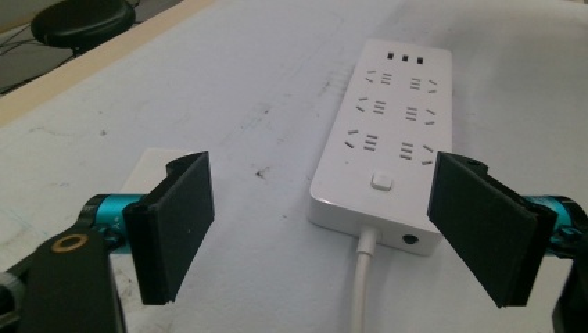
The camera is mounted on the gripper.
* **the point at x=185, y=226 vs the point at x=113, y=27 farther:** the point at x=113, y=27
* **the point at x=75, y=122 vs the point at x=93, y=278 farther:** the point at x=75, y=122
* **the point at x=161, y=307 vs the point at x=255, y=204 farther:** the point at x=255, y=204
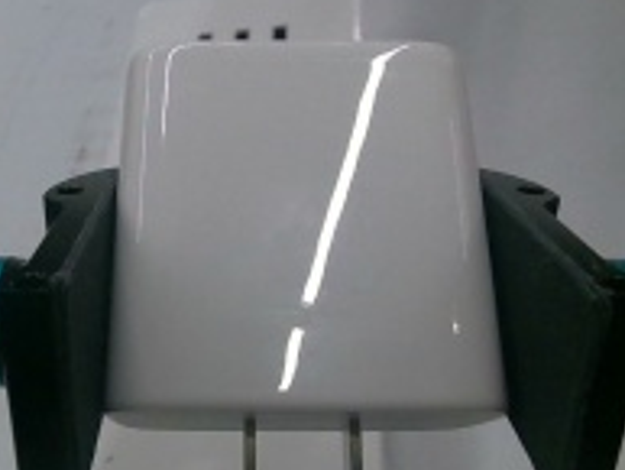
* **the point at x=46, y=397 vs the point at x=318, y=17 farther:** the point at x=318, y=17
* **the point at x=331, y=283 vs the point at x=131, y=21 farther:** the point at x=131, y=21
* **the point at x=354, y=105 vs the point at x=458, y=445 farther:** the point at x=458, y=445
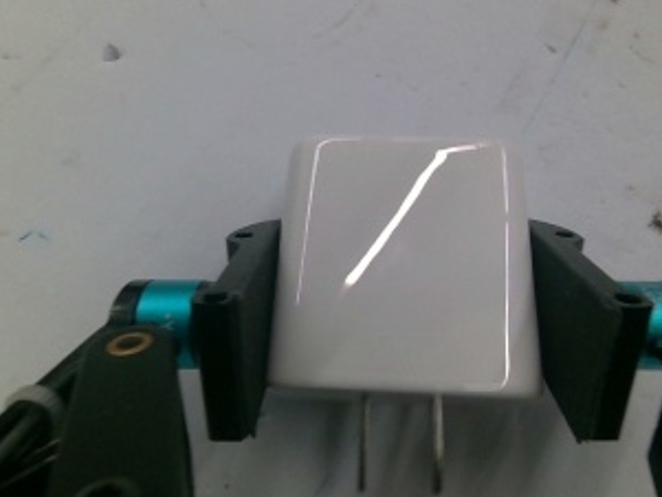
* **the point at x=218, y=115 vs the point at x=447, y=482 farther:** the point at x=218, y=115
* **the point at x=346, y=69 vs the point at x=295, y=473 farther:** the point at x=346, y=69
